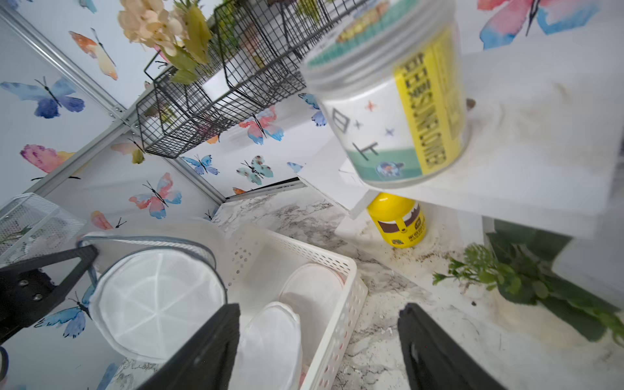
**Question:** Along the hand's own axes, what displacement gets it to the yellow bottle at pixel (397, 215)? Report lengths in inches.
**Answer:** right 4.3 inches, down 2.6 inches, forward 7.4 inches

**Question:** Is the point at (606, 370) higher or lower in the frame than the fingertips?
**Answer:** lower

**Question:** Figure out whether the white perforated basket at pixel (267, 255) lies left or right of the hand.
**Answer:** left

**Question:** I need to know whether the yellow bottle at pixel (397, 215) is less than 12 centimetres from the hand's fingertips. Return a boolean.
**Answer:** false

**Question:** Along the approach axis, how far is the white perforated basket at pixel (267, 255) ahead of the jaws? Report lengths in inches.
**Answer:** around 13.5 inches

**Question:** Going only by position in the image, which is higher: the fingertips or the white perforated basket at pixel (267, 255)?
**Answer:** the white perforated basket at pixel (267, 255)

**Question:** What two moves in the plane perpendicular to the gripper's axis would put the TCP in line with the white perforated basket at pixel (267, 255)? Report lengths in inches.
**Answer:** left 4.5 inches, down 10.5 inches

